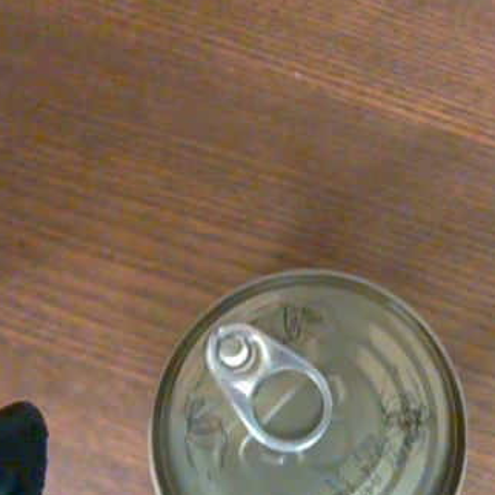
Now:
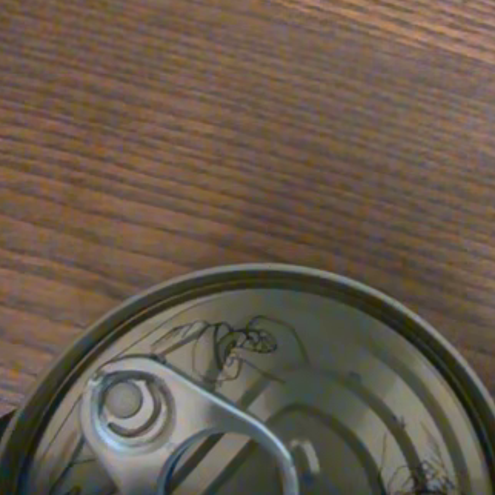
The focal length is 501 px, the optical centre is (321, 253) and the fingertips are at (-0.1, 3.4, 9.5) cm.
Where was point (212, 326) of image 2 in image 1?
[283, 307]
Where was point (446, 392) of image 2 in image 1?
[426, 356]
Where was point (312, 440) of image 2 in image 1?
[342, 377]
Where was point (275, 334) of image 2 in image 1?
[321, 313]
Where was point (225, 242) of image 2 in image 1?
[282, 256]
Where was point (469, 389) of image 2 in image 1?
[440, 357]
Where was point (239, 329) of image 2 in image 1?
[299, 309]
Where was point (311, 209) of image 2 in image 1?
[341, 236]
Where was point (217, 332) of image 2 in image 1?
[286, 310]
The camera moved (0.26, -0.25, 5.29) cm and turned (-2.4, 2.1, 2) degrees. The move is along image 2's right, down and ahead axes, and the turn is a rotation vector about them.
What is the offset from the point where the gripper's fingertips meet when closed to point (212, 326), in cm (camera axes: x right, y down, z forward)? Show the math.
In image 1: (283, 307)
Lens distortion: small
With the camera's turn undone = (283, 307) rotated by (2.4, -2.1, -2) degrees = (266, 288)
Shift in x = 266 - 212 = 54 px
Pixels from centre = 266 - 321 = -55 px
Depth = (focal length · move right - pixels from centre · move ahead) / shift = (501 · 0.26 - (-55) · 5.29) / 54 = (130.26 - (-290.95)) / 54 = 421.21 / 54 = 7.8 cm
Right of the camera = (x - centre x) · depth / focal length = (212 - 321) · 7.8 / 501 = -1.7 cm
Down from the camera = (y - centre y) · depth / focal length = (326 - 253) · 7.8 / 501 = 1.1 cm
Offset = (right, down, depth) - fingertips = (-1.7, 1.1, 7.8) - (-0.1, 3.4, 9.5) = (-1.6, -2.3, -1.7) cm
Between the fingers? no
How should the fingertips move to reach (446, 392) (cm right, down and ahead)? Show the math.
In image 1: (426, 356)
Lens distortion: small
With the camera's turn undone = (426, 356) rotated by (2.4, -2.1, -2) degrees = (409, 330)
Shift in y = 330 - 392 = -62 px
Pixels from centre = 330 - 253 = 77 px
Depth = (focal length · move down - pixels from centre · move ahead) / shift = (501 · (-0.25) - 77 · 5.29) / (-62) = (-125.25 - 407.33) / (-62) = -532.58 / (-62) = 8.6 cm
Right of the camera = (x - centre x) · depth / focal length = (446 - 321) · 8.6 / 501 = 2.1 cm
Down from the camera = (y - centre y) · depth / focal length = (392 - 253) · 8.6 / 501 = 2.4 cm
Offset = (right, down, depth) - fingertips = (2.1, 2.4, 8.6) - (-0.1, 3.4, 9.5) = (2.2, -1.0, -0.9) cm
Between the fingers? maybe
